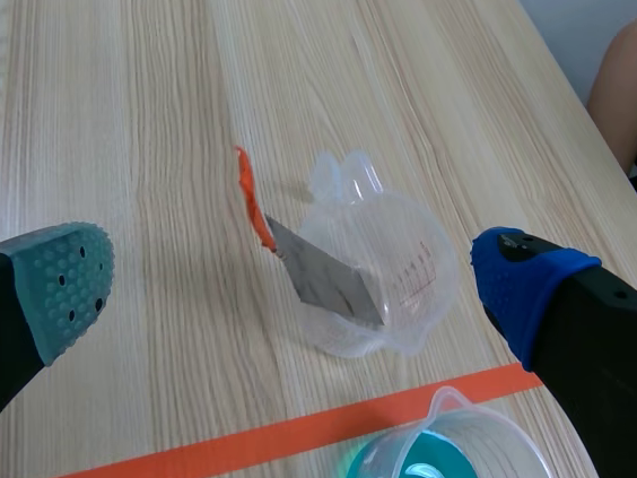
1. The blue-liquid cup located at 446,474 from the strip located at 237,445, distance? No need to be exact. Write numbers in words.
Thirteen centimetres
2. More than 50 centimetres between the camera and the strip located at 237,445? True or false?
False
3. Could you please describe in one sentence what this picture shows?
Two gripper fingers reach over a wood-grain table holding clear plastic containers, a flat grey piece with a wrapped end, and a long strip across the surface.
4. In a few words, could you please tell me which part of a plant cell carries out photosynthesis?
The chloroplast
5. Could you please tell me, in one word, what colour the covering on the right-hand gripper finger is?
Blue
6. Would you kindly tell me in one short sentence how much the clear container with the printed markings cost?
I'm sorry, but I can't tell its price from the photo.
